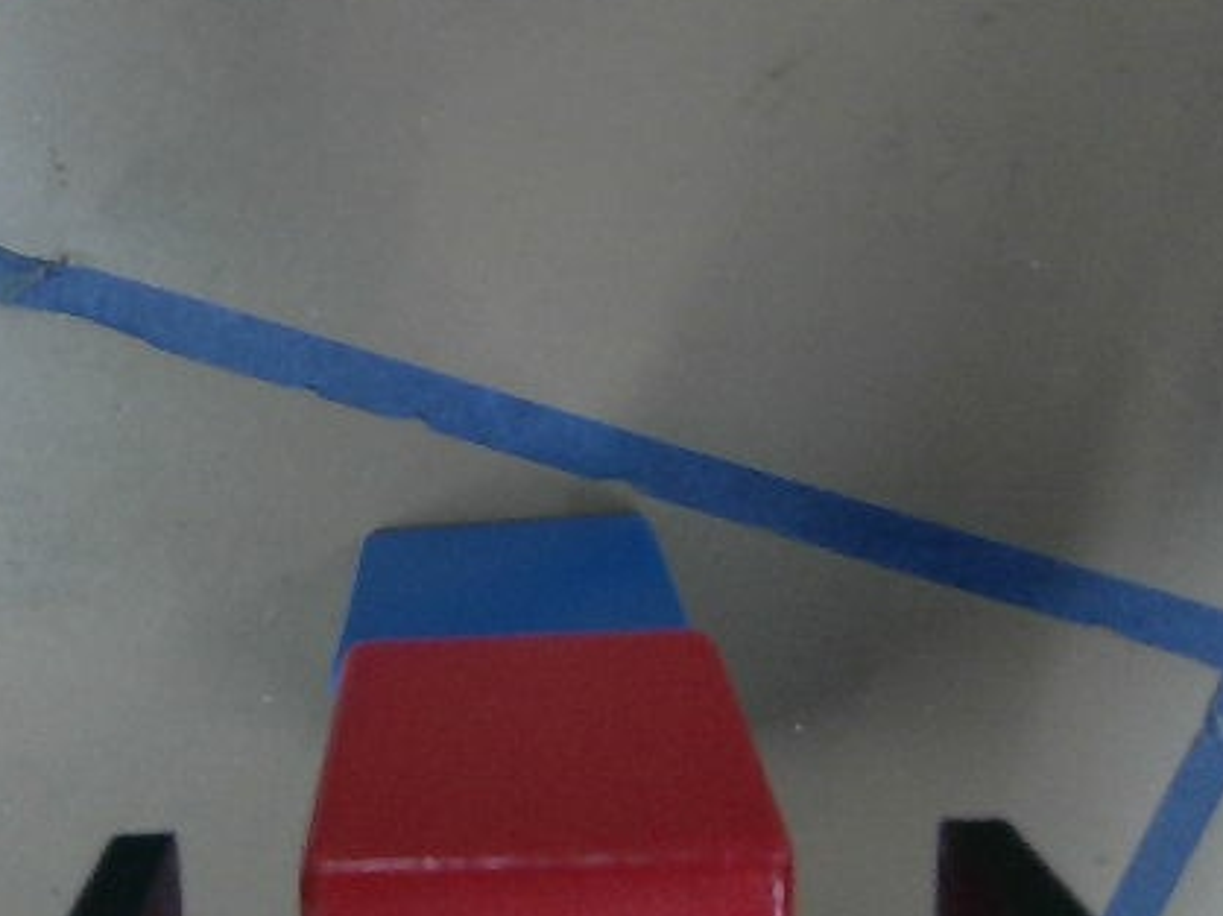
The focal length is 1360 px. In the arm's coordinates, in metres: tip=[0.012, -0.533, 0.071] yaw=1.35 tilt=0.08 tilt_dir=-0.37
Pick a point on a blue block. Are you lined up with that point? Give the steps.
Blue block: at (533, 575)
Going straight down, the gripper lands at: (550, 867)
Offset right in the image ~ 0.000 m
Offset up in the image ~ 0.018 m
Image right, in the arm's axes = (cos(yaw), sin(yaw)) = (cos(1.35), sin(1.35)) = (0.219, 0.976)
Image up, in the arm's axes = (-sin(yaw), cos(yaw)) = (-0.976, 0.219)
Move = offset right * image right + offset up * image up = 0.000 * (0.219, 0.976) + 0.018 * (-0.976, 0.219) = (-0.018, 0.004) m
New position = tip + move = (0.012, -0.533) + (-0.018, 0.004) = (-0.006, -0.529) m
Distance to move = sqrt((-0.018)**2 + 0.004**2) = 0.018 m
Lined up (within 0.02 m)? 0.018 < 0.02, so yes
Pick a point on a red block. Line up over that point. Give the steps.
Red block: at (545, 873)
Going straight down, the gripper lands at: (550, 867)
Offset right in the image ~ -0.002 m
Offset up in the image ~ 0.014 m
Image right, in the arm's axes = (cos(yaw), sin(yaw)) = (cos(1.35), sin(1.35)) = (0.219, 0.976)
Image up, in the arm's axes = (-sin(yaw), cos(yaw)) = (-0.976, 0.219)
Move = offset right * image right + offset up * image up = -0.002 * (0.219, 0.976) + 0.014 * (-0.976, 0.219) = (-0.014, 0.001) m
New position = tip + move = (0.012, -0.533) + (-0.014, 0.001) = (-0.002, -0.532) m
Distance to move = sqrt((-0.014)**2 + 0.001**2) = 0.014 m
Already lined up (within 0.02 m)? 0.014 < 0.02, so yes
